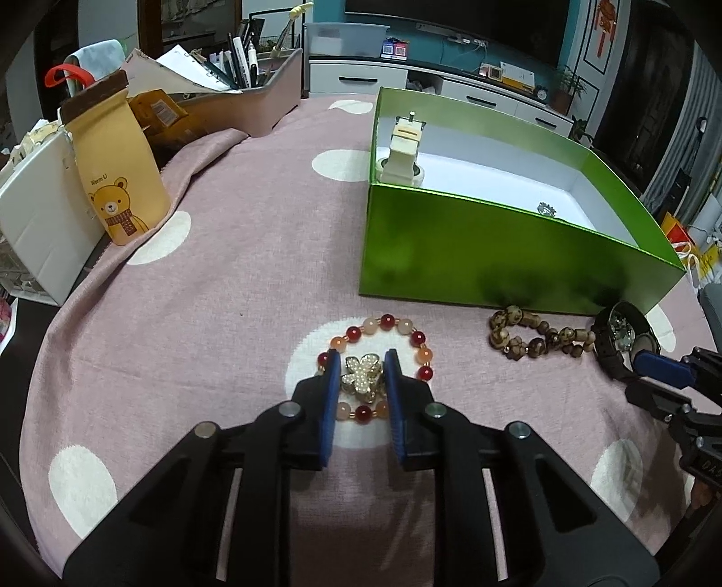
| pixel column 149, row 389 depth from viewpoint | 11.0 cm |
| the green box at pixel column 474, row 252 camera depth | 12.4 cm |
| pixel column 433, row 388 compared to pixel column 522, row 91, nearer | Pixel column 433, row 388 |
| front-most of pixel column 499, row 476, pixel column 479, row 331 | Pixel column 499, row 476 |
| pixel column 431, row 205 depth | 10.6 cm |
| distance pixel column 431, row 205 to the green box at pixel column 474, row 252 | 3.5 cm |
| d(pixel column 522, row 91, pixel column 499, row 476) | 235.1 cm |
